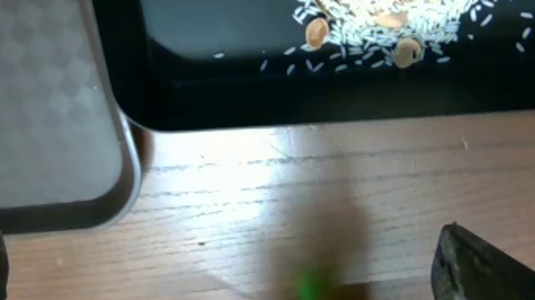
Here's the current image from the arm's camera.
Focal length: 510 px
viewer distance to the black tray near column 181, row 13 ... 27 centimeters
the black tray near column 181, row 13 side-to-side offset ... left: 2 centimeters
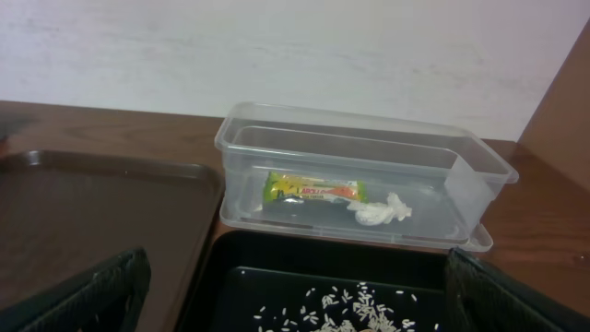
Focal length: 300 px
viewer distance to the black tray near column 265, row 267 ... 30 centimeters
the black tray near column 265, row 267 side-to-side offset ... left: 3 centimeters
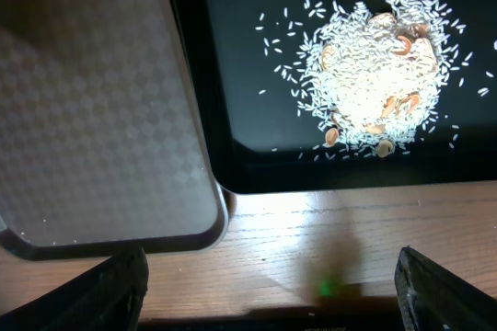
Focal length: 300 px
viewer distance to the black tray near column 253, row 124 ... 27 centimeters
